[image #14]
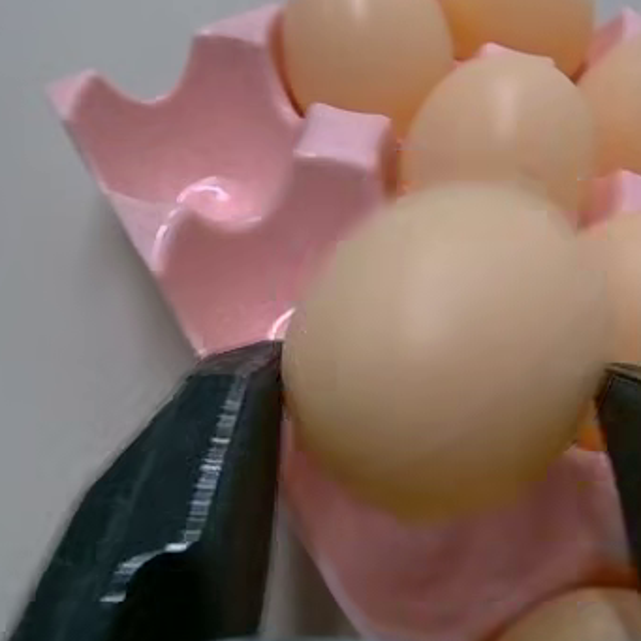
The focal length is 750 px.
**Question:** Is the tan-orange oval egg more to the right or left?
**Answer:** right

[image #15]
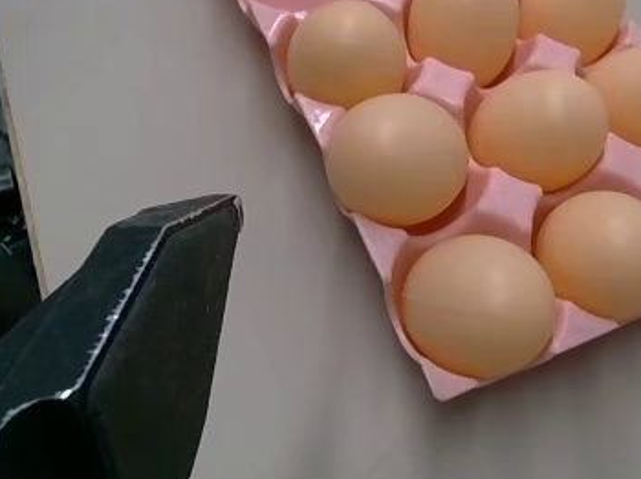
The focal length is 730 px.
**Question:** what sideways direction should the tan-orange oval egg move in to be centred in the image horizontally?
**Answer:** left

